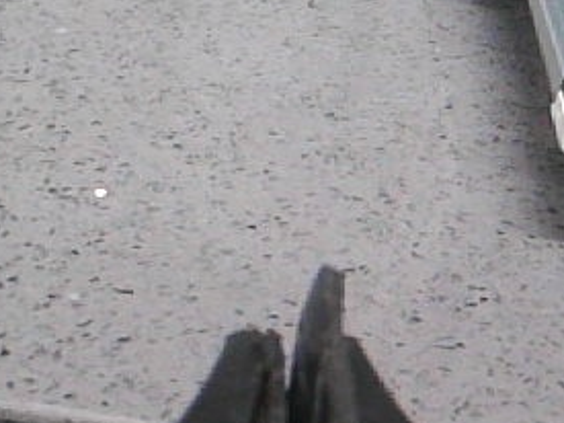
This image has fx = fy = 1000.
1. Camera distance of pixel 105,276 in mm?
Around 212 mm.
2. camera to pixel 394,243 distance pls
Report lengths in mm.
Around 239 mm.
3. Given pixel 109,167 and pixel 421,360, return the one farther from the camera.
Pixel 109,167.
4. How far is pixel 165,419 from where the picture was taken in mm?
Around 182 mm.
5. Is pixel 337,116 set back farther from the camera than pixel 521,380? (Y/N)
Y.
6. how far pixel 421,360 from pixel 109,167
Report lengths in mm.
Around 91 mm.
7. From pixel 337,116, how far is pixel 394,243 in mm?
Around 59 mm.
